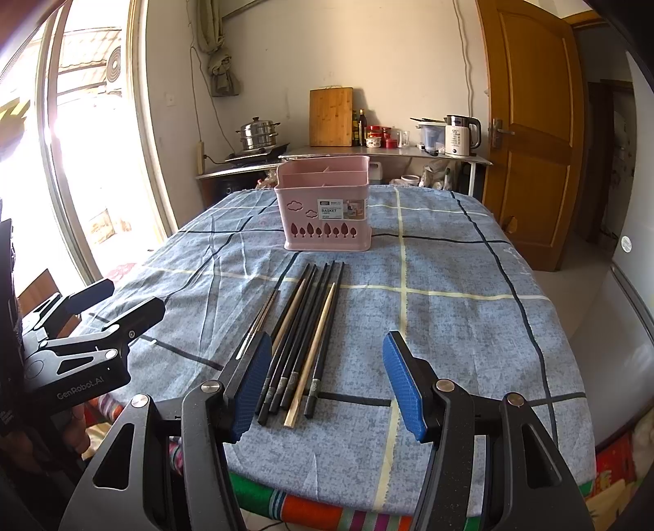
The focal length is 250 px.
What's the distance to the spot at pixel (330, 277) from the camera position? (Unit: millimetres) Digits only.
352
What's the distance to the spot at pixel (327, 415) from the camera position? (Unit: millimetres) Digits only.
190
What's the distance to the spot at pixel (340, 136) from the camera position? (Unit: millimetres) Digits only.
1543
